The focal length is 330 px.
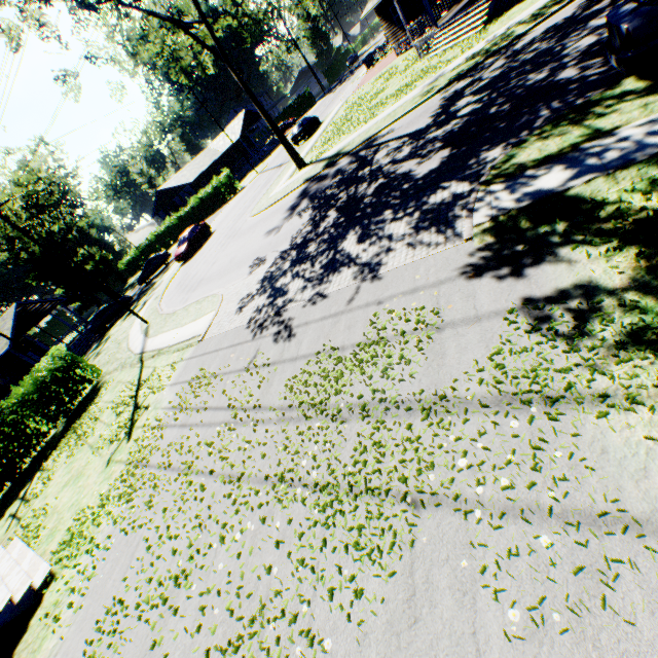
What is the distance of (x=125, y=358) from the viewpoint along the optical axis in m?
18.2

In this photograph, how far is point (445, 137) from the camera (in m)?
10.8

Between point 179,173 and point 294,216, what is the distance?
46.4 metres

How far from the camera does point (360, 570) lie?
12.2 ft

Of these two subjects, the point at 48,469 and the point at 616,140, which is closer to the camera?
the point at 616,140

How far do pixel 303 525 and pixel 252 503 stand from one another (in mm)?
1274

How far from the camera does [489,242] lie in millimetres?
6078

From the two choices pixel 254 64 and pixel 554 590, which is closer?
pixel 554 590

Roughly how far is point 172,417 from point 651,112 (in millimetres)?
12475

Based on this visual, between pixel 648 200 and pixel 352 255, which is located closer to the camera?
pixel 648 200

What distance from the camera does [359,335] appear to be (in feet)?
21.8

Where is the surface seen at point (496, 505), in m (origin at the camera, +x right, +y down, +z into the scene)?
(1.71, 1.80, 3.37)

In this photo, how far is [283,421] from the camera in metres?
6.36

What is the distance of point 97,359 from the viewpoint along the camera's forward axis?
2402cm

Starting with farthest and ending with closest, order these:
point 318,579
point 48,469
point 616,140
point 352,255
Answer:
1. point 48,469
2. point 352,255
3. point 616,140
4. point 318,579

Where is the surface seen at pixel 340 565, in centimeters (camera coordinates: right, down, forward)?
(14, 279, 387)

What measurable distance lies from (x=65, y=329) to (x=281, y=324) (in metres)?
86.3

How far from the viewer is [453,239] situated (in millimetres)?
6805

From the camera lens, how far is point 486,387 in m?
4.26

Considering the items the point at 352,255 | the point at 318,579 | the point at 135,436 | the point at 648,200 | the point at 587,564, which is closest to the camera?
the point at 587,564

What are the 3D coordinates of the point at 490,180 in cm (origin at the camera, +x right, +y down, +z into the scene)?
(356, -326, 723)

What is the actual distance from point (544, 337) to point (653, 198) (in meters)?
2.61

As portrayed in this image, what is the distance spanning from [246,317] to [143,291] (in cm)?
2956
